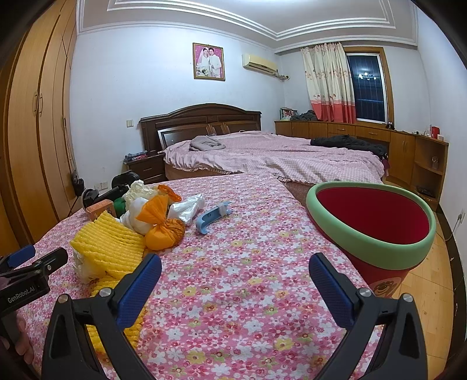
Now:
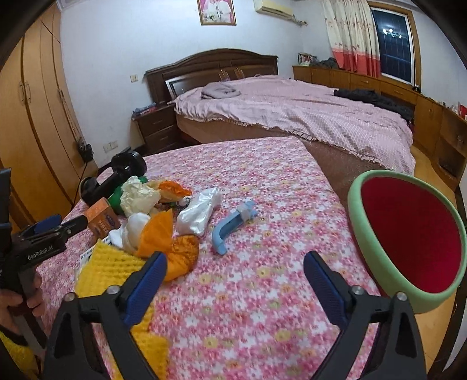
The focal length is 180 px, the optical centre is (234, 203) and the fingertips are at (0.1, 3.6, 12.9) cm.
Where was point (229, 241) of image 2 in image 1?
[210, 228]
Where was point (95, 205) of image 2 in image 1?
[99, 202]
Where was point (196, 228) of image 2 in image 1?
[184, 217]
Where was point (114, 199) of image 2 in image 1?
[115, 204]
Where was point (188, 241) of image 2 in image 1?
[177, 222]
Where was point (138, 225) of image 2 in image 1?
[140, 203]
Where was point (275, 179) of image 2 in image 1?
[248, 194]
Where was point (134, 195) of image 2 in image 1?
[137, 191]
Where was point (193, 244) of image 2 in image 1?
[181, 225]
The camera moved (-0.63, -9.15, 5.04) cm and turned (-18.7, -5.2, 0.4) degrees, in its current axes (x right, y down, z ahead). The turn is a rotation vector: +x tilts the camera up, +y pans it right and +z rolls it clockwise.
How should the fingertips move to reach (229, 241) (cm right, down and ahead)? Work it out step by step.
Same point in image 1: (210, 228)
Lens distortion: small
With the camera's turn undone = (210, 228) rotated by (18.7, 5.2, -0.4) degrees = (226, 169)
Disparity in y = 169 - 241 = -72 px
Pixels from centre = 169 - 203 = -34 px
Depth = (focal length · move down - pixels from centre · move ahead) / disparity = (180 · (-9.15) - (-34) · 5.04) / (-72) = (-1647 - (-171.36)) / (-72) = -1475.64 / (-72) = 20.5 cm
Right of the camera ≈ -0.5 cm
Down from the camera ≈ 4.5 cm
From the fingertips = (right, down, depth) - fingertips = (-0.5, 4.5, 20.5) - (0.1, 3.6, 12.9) = (-0.6, 0.9, 7.6) cm
Between the fingers? no
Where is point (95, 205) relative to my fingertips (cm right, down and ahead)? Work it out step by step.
Same point in image 1: (99, 202)
Lens distortion: significant, but it mostly cancels in the depth
With the camera's turn undone = (99, 202) rotated by (18.7, 5.2, -0.4) degrees = (116, 144)
Disparity in y = 144 - 205 = -61 px
Pixels from centre = 144 - 203 = -59 px
Depth = (focal length · move down - pixels from centre · move ahead) / disparity = (180 · (-9.15) - (-59) · 5.04) / (-61) = (-1647 - (-297.36)) / (-61) = -1349.64 / (-61) = 22.1 cm
Right of the camera ≈ -21.8 cm
Down from the camera ≈ 0.3 cm
From the fingertips = (right, down, depth) - fingertips = (-21.8, 0.3, 22.1) - (0.1, 3.6, 12.9) = (-21.9, -3.3, 9.2) cm
Between the fingers? no
